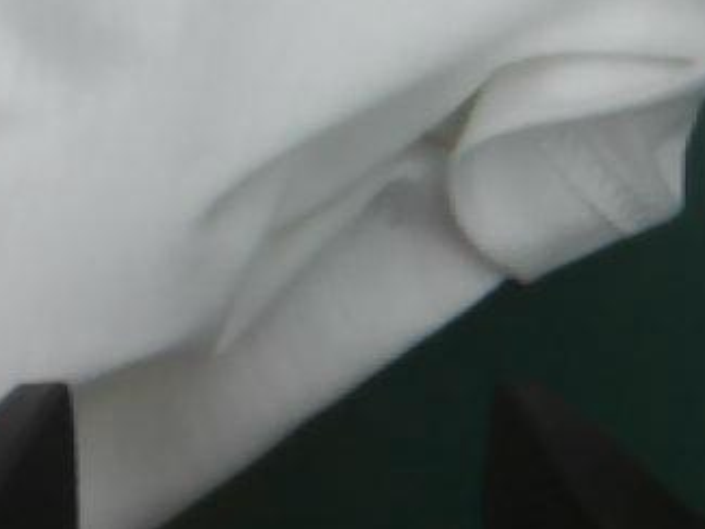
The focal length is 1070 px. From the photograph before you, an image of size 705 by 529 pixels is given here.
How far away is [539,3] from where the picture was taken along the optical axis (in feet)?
0.461

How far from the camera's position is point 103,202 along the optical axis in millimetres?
152

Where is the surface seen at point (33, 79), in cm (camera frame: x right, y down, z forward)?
(-4.6, -2.7, 15.1)

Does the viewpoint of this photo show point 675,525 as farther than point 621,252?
No

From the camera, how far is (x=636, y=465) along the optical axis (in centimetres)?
10.0

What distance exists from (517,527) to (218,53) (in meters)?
0.076

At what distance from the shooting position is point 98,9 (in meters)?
0.148

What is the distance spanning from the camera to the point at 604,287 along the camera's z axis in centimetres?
16.3

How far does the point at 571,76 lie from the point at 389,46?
0.024m

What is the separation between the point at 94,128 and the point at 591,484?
89 millimetres

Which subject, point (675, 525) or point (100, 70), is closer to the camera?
point (675, 525)

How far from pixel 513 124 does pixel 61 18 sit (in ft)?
0.213

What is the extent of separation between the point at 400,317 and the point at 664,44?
0.054 metres

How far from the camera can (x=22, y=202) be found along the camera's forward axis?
0.502ft

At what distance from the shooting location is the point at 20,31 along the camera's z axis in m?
0.149

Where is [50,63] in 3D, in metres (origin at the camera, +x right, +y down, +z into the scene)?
(-0.043, -0.029, 0.150)

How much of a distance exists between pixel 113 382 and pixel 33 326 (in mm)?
15

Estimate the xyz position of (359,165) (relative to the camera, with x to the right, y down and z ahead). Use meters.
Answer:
(0.001, -0.014, 0.152)

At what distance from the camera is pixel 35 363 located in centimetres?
15.7

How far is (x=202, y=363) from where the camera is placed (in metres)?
0.163

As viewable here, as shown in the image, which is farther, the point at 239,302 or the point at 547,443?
the point at 239,302
